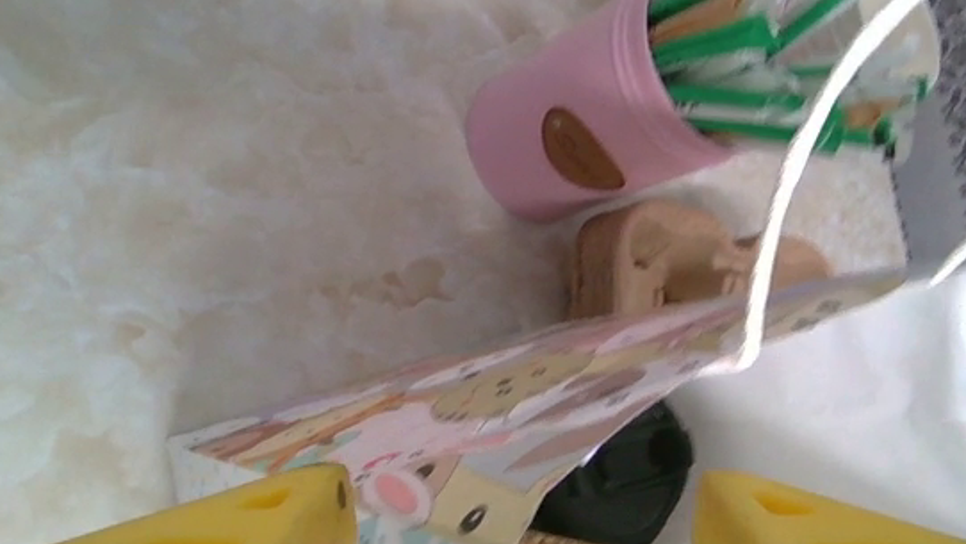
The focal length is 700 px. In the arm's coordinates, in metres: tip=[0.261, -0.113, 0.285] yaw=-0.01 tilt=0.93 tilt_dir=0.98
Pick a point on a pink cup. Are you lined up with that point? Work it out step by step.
Pink cup: at (576, 127)
Spot straight below the gripper: (199, 464)
Offset right in the picture ≈ 0.159 m
Offset up in the picture ≈ 0.167 m
Picture right, in the arm's axes = (cos(yaw), sin(yaw)) = (cos(-0.01), sin(-0.01)) = (1.000, -0.010)
Picture up, in the arm's axes = (-sin(yaw), cos(yaw)) = (0.010, 1.000)
Move = offset right × picture right + offset up × picture up = 0.159 × (1.000, -0.010) + 0.167 × (0.010, 1.000) = (0.161, 0.165) m
Target = tip + move = (0.261, -0.113) + (0.161, 0.165) = (0.422, 0.052) m
Distance to move = √(0.161² + 0.165²) = 0.231 m
Lined up (within 0.02 m)? 0.231 ≥ 0.02, so no
